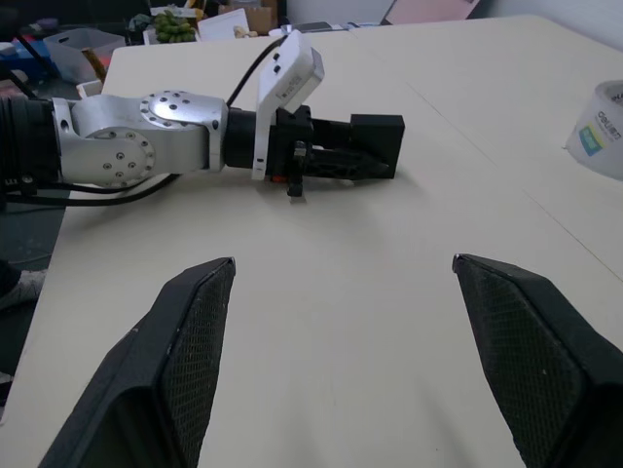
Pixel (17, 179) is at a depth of 0.265 m.
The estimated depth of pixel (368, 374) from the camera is 0.217 m.
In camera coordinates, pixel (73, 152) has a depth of 0.269 m.
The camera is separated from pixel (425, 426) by 0.196 m.
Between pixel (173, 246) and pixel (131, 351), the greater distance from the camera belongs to pixel (173, 246).
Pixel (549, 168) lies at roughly 0.368 m from the camera.
